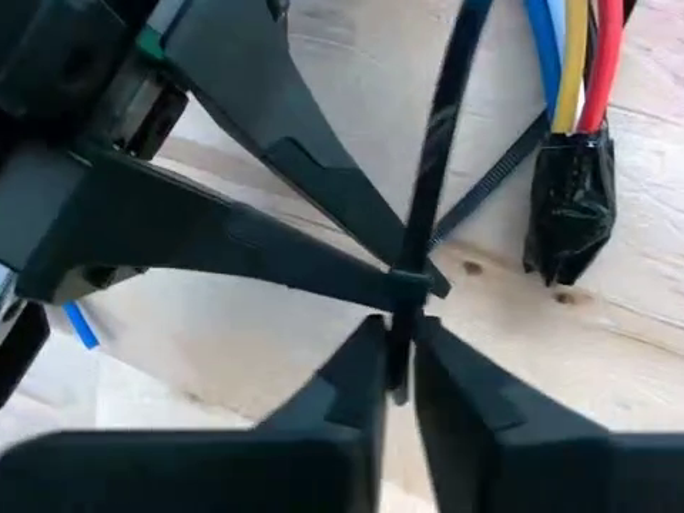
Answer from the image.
Input: how far away is the spot at (63, 190) from the camera in this shot
Measure in centimetres. No need to be exact. Number only.
Output: 9
Input: how far away is the spot at (312, 405) from the camera in this shot
Measure in centimetres. No need to be exact. Number only.
Output: 6
Input: how far away is the spot at (647, 133) from the camera in this shot
Measure in centimetres. No need to be exact. Number only.
Output: 12
Input: how far away is the spot at (238, 264) from the camera in this shot
Measure in centimetres. No need to be exact. Number only.
Output: 11
Input: how far away is the spot at (80, 234) from the camera in this shot
Measure in centimetres. No need to be exact. Number only.
Output: 9
Input: how far away is the spot at (368, 40) from the camera in this shot
Measure in centimetres. No need to be exact. Number only.
Output: 14
Input: I'd like the distance from the camera to the spot at (231, 148). Measure in centimetres. No need to be exact. Number only.
Output: 16
